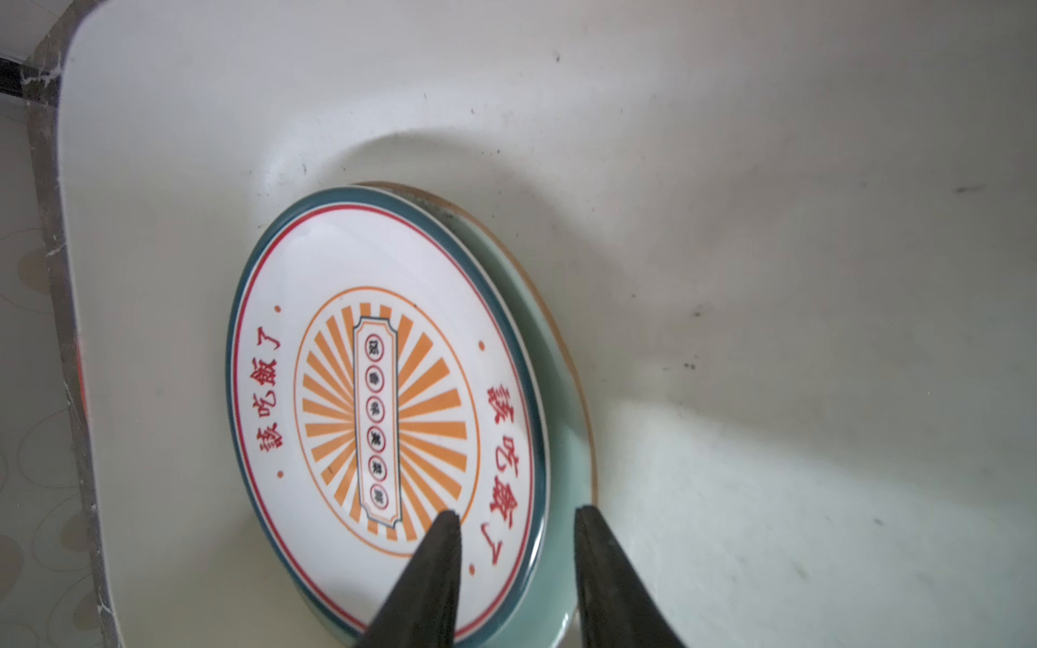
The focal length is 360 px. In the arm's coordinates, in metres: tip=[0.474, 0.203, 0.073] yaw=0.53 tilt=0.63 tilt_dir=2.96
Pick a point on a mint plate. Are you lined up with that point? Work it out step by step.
Mint plate: at (566, 449)
Where the gripper would land if lowered vertically: (544, 494)
Gap right in the image ≈ 0.003 m
Gap up in the image ≈ 0.012 m
Image right, in the arm's axes = (cos(yaw), sin(yaw)) = (cos(0.53), sin(0.53)) = (0.863, 0.506)
Image up, in the arm's axes = (-sin(yaw), cos(yaw)) = (-0.506, 0.863)
Move = gap right × image right + gap up × image up = 0.003 × (0.863, 0.506) + 0.012 × (-0.506, 0.863) = (-0.003, 0.012) m
Goal = tip + move = (0.474, 0.203) + (-0.003, 0.012) = (0.471, 0.215) m
Length of the move = √((-0.003)² + 0.012²) = 0.012 m
Lined up (within 0.02 m)? 0.012 < 0.02, so yes
